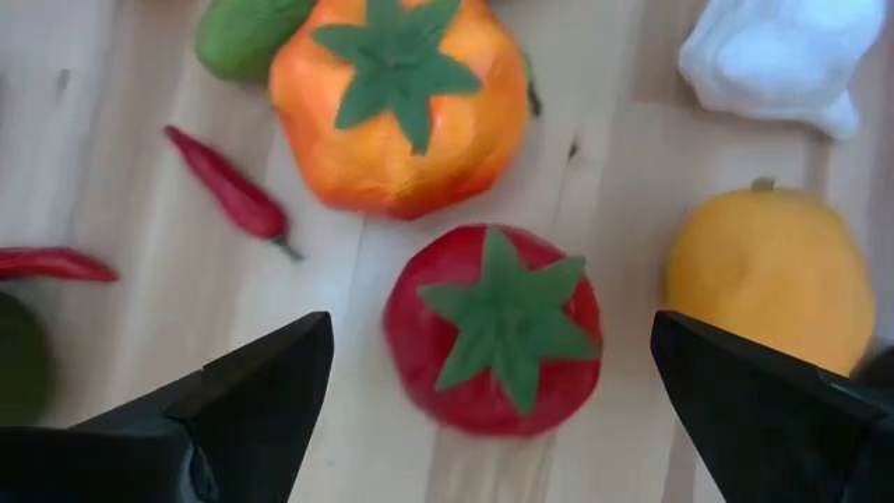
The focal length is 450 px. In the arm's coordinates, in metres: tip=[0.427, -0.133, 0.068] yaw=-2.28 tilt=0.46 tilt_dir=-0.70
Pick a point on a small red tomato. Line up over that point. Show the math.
Small red tomato: at (492, 331)
Spot straight below the gripper: (491, 333)
Error right in the picture ≈ 0.001 m
Error up in the picture ≈ 0.001 m
Picture right, in the arm's axes = (cos(yaw), sin(yaw)) = (cos(-2.28), sin(-2.28)) = (-0.651, -0.759)
Picture up, in the arm's axes = (-sin(yaw), cos(yaw)) = (0.759, -0.651)
Move = error right × picture right + error up × picture up = 0.001 × (-0.651, -0.759) + 0.001 × (0.759, -0.651) = (0.000, -0.001) m
Goal = tip + move = (0.427, -0.133) + (0.000, -0.001) = (0.427, -0.134) m
Length of the move = √(0.000² + (-0.001)²) = 0.001 m
Lined up before moving (within 0.02 m)? 0.001 < 0.02, so yes
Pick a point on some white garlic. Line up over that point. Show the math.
White garlic: at (780, 56)
Spot straight below the gripper: (491, 333)
Error right in the picture ≈ 0.088 m
Error up in the picture ≈ 0.081 m
Picture right, in the arm's axes = (cos(yaw), sin(yaw)) = (cos(-2.28), sin(-2.28)) = (-0.651, -0.759)
Picture up, in the arm's axes = (-sin(yaw), cos(yaw)) = (0.759, -0.651)
Move = error right × picture right + error up × picture up = 0.088 × (-0.651, -0.759) + 0.081 × (0.759, -0.651) = (0.004, -0.120) m
Goal = tip + move = (0.427, -0.133) + (0.004, -0.120) = (0.431, -0.253) m
Length of the move = √(0.004² + (-0.120)²) = 0.120 m
Lined up before moving (within 0.02 m)? 0.120 ≥ 0.02, so no
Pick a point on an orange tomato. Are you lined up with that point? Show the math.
Orange tomato: at (398, 102)
Spot straight below the gripper: (491, 333)
Error right in the picture ≈ -0.024 m
Error up in the picture ≈ 0.063 m
Picture right, in the arm's axes = (cos(yaw), sin(yaw)) = (cos(-2.28), sin(-2.28)) = (-0.651, -0.759)
Picture up, in the arm's axes = (-sin(yaw), cos(yaw)) = (0.759, -0.651)
Move = error right × picture right + error up × picture up = -0.024 × (-0.651, -0.759) + 0.063 × (0.759, -0.651) = (0.063, -0.023) m
Goal = tip + move = (0.427, -0.133) + (0.063, -0.023) = (0.490, -0.156) m
Length of the move = √(0.063² + (-0.023)²) = 0.067 m
Lined up (within 0.02 m)? 0.067 ≥ 0.02, so no
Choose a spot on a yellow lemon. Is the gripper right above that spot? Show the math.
Yellow lemon: at (771, 277)
Spot straight below the gripper: (491, 333)
Error right in the picture ≈ 0.081 m
Error up in the picture ≈ 0.015 m
Picture right, in the arm's axes = (cos(yaw), sin(yaw)) = (cos(-2.28), sin(-2.28)) = (-0.651, -0.759)
Picture up, in the arm's axes = (-sin(yaw), cos(yaw)) = (0.759, -0.651)
Move = error right × picture right + error up × picture up = 0.081 × (-0.651, -0.759) + 0.015 × (0.759, -0.651) = (-0.041, -0.071) m
Goal = tip + move = (0.427, -0.133) + (-0.041, -0.071) = (0.386, -0.204) m
Length of the move = √((-0.041)² + (-0.071)²) = 0.082 m
Lined up (within 0.02 m)? 0.082 ≥ 0.02, so no
